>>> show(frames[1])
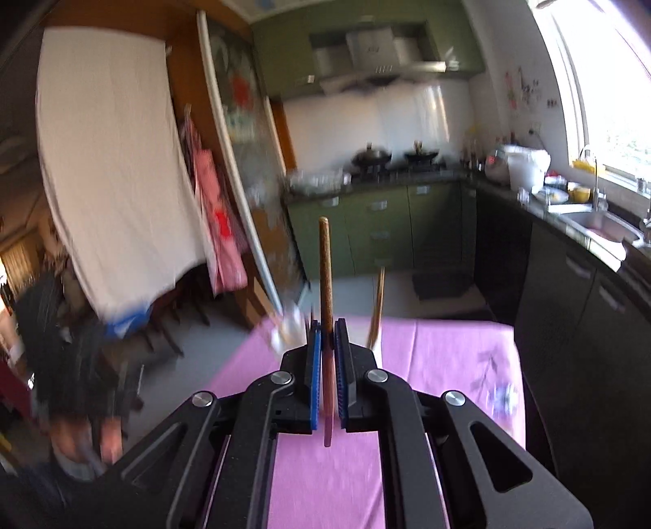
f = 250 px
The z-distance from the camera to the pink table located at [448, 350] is 0.42 meters.
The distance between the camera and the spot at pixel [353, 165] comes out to 2.00 meters.
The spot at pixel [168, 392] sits 1.31 meters from the camera.
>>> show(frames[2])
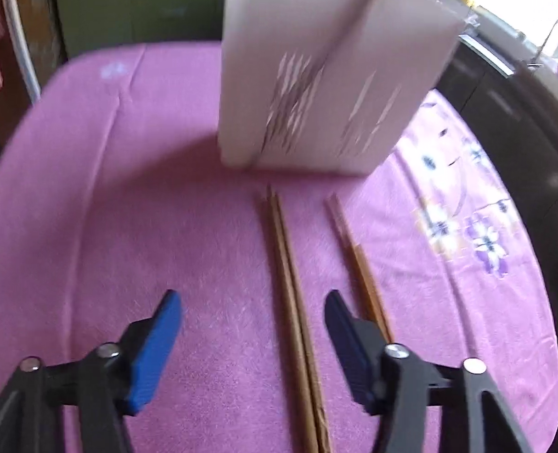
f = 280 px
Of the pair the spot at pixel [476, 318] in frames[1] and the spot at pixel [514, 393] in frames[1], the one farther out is the spot at pixel [476, 318] in frames[1].
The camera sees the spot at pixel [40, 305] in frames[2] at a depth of 0.12 meters.
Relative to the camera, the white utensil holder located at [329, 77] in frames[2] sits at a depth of 0.14 meters.
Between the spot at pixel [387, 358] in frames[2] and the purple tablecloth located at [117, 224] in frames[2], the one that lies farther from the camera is the purple tablecloth located at [117, 224] in frames[2].
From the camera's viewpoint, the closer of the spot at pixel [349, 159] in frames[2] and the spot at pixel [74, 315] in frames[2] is the spot at pixel [74, 315] in frames[2].
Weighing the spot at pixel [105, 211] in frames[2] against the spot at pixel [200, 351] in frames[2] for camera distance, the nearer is the spot at pixel [200, 351] in frames[2].
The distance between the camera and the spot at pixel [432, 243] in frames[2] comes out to 0.21 meters.
